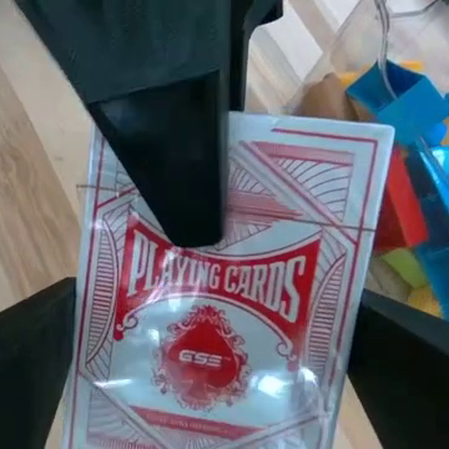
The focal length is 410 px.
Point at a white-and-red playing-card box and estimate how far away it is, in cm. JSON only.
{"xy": [216, 323], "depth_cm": 9.2}
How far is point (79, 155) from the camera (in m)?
0.248
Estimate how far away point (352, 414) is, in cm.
24.1
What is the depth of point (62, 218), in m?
0.231
